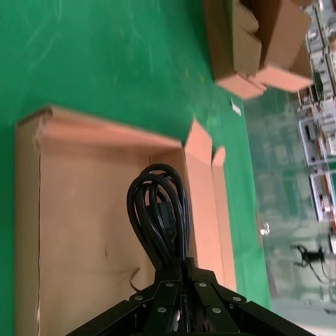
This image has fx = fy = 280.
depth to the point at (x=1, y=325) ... 190 mm.
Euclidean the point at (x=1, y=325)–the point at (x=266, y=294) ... 571 mm.
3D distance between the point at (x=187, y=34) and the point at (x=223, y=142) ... 215 mm.
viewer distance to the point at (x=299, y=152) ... 4577 mm.
